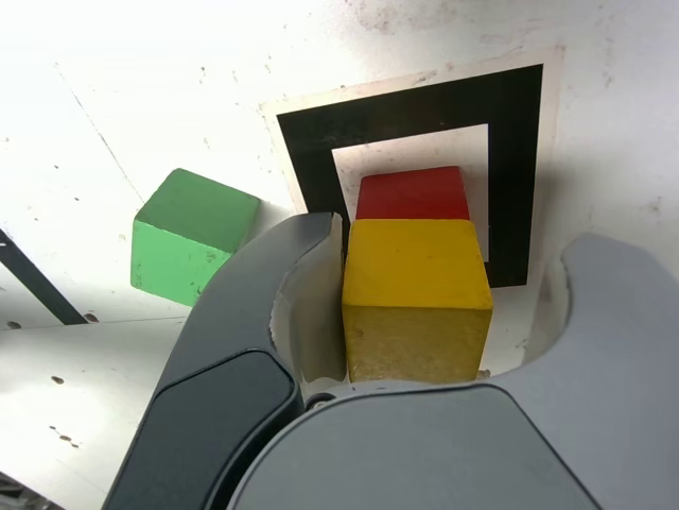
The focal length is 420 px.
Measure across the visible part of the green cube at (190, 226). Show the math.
True span ≈ 5.4 cm
Opposite edges: (164, 296), (208, 180)
Span in the image = √((208 - 164)² + (296 - 180)²) = 124 px
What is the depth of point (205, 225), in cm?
16.5
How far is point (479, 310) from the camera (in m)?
0.11
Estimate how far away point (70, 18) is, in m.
0.15
